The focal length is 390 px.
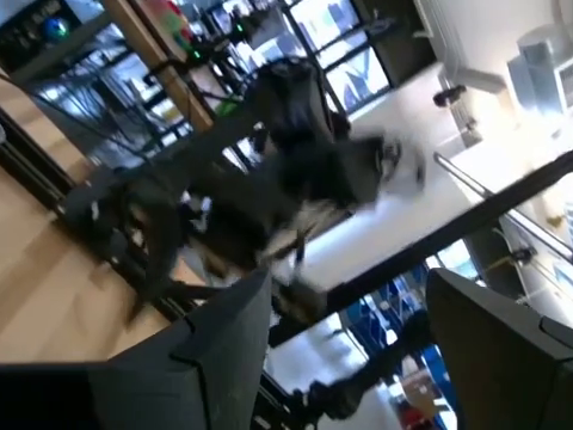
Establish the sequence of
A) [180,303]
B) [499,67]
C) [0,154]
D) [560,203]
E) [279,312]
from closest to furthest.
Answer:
1. [279,312]
2. [0,154]
3. [180,303]
4. [560,203]
5. [499,67]

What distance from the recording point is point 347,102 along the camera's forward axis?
4697mm

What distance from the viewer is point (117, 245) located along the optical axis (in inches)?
25.48

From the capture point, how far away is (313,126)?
0.382m

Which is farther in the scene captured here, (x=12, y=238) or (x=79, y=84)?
(x=79, y=84)

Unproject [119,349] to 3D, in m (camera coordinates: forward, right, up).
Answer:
(0.565, -0.234, -0.190)

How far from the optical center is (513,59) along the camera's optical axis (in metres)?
2.735

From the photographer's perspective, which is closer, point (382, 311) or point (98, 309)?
point (98, 309)

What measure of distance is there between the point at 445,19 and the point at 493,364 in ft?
15.580

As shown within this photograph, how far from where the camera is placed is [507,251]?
4.788 m

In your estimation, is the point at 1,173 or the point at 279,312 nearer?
the point at 279,312

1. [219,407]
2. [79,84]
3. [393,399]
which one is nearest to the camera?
[219,407]

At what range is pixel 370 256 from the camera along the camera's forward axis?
4.500m

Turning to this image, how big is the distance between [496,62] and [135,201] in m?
4.131

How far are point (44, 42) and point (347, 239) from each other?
3340 mm

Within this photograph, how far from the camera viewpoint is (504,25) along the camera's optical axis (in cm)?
313.8

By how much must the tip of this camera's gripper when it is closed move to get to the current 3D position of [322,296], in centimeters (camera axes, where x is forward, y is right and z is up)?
(20.5, 1.0, -4.6)

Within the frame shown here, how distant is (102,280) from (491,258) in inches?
202.65

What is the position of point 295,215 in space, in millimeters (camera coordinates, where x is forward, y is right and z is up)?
(302, 8, -1)

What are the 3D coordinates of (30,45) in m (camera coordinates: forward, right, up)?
(2.062, -1.286, 0.853)

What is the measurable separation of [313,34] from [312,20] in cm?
13.7

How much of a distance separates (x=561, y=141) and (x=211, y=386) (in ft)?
11.601

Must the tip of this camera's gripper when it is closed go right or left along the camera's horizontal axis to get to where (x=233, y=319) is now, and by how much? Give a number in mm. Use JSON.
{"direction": "left", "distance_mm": 30}

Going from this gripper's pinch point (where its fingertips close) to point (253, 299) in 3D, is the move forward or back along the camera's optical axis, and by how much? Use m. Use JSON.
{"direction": "back", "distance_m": 0.023}

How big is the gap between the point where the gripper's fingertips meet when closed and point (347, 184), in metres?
0.203

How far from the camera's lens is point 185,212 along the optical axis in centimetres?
32.0

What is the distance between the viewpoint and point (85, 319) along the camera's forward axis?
542mm
